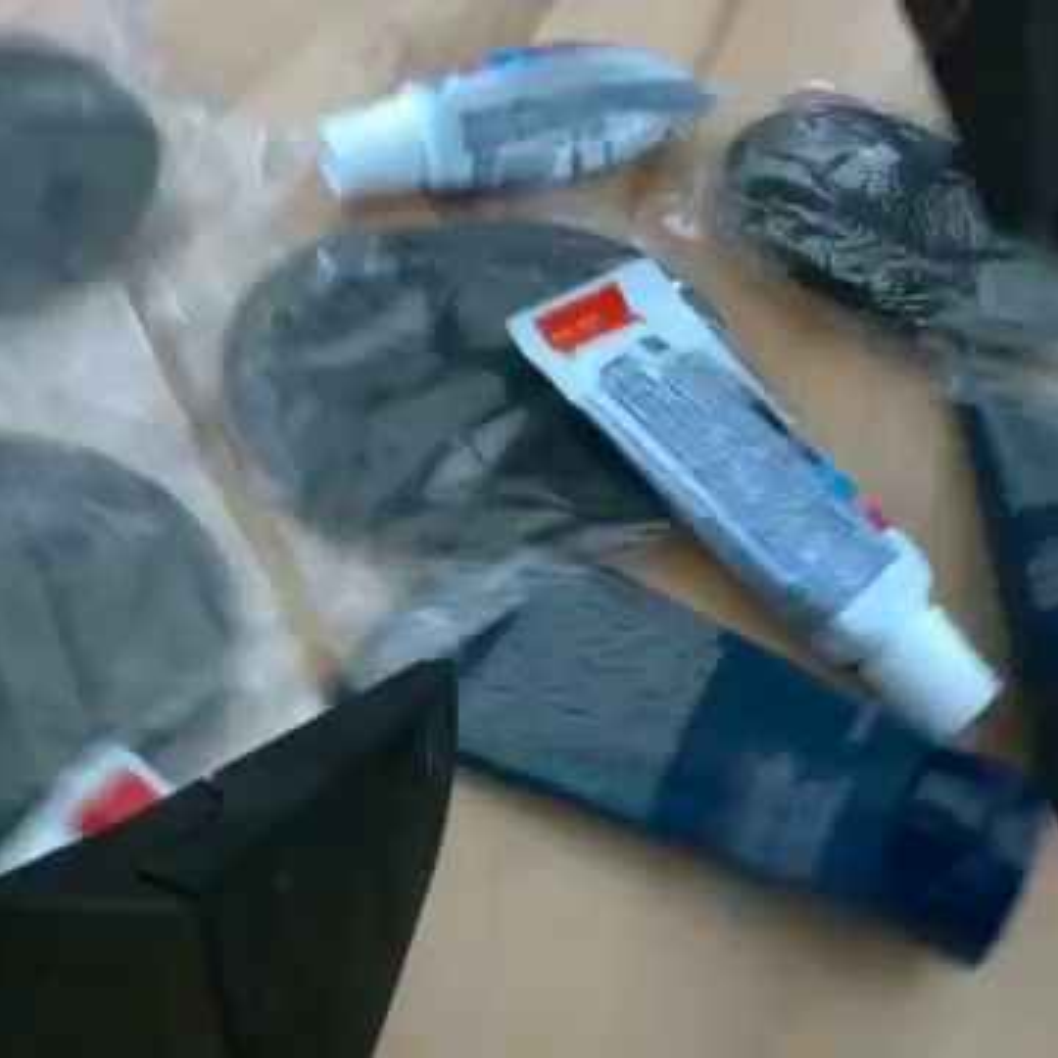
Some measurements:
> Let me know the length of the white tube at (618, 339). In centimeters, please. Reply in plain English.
The longest side of the white tube at (618, 339) is approximately 10.3 centimetres.
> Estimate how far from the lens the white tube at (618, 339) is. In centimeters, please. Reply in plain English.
The depth of the white tube at (618, 339) is 17.5 centimetres.
